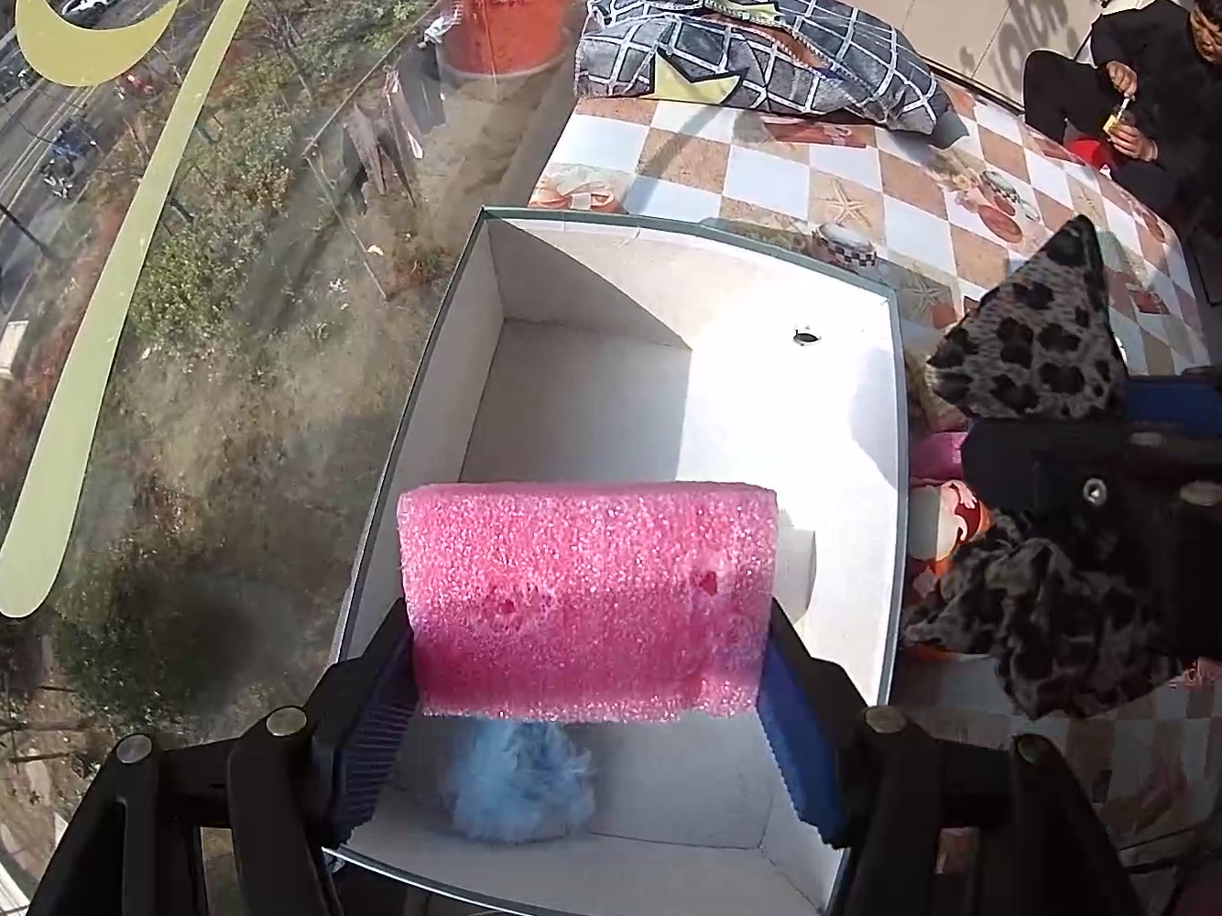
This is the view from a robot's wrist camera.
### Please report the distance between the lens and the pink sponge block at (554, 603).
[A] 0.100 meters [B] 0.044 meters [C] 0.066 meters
A

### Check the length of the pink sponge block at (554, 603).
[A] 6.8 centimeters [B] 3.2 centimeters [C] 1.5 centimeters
A

